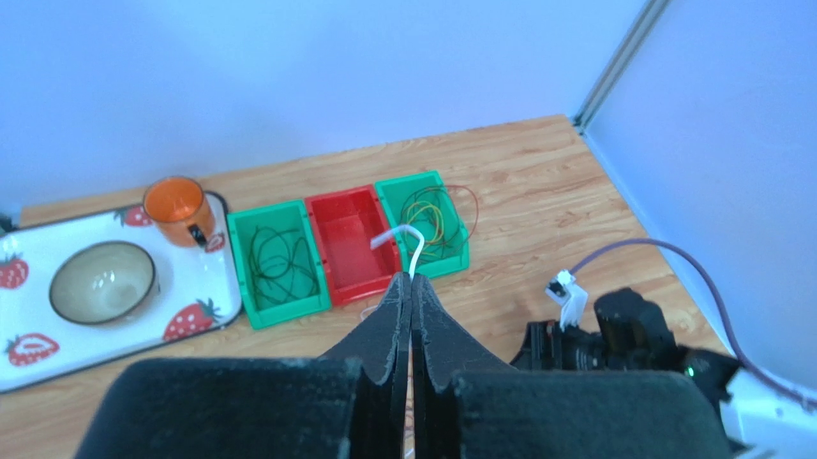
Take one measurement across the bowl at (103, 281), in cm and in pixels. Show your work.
True size ≈ 11.4 cm
Edges: (86, 247), (117, 318)
Apparent size = √((117 − 86)² + (318 − 247)²) = 77 px
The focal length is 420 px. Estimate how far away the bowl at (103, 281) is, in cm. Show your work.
Distance from the camera = focal length × true size / apparent size = 420 × 11.4 / 77 = 62.2 cm
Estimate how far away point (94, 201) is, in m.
0.72
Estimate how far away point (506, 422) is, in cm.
3.0
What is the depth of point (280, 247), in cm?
71.2
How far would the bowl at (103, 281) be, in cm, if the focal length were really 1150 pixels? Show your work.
Distance from the camera = focal length × true size / apparent size = 1150 × 11.4 / 77 = 170.3 cm
